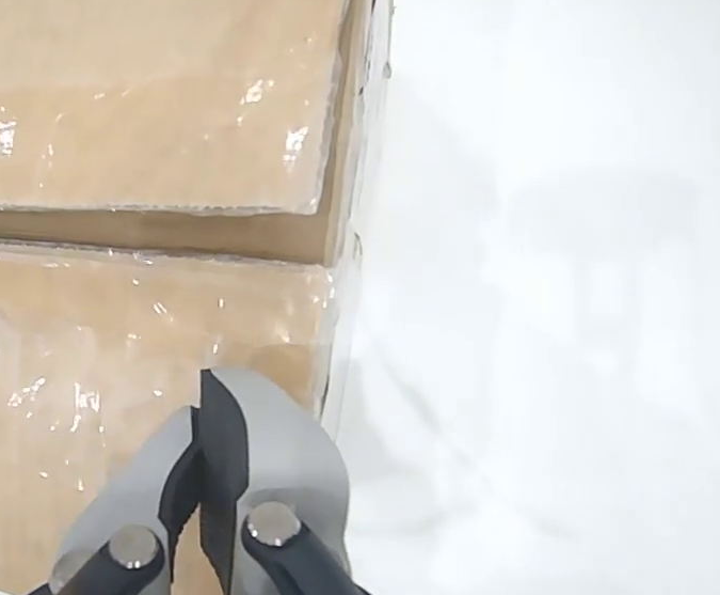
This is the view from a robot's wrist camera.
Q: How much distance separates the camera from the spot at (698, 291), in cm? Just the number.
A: 29.6
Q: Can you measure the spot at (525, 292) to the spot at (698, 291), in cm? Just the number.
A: 7.9
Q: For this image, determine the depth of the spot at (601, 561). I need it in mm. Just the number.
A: 291
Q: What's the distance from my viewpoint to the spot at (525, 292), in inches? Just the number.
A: 11.8
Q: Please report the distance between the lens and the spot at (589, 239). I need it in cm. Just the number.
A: 30.0
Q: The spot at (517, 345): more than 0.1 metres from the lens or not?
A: Yes
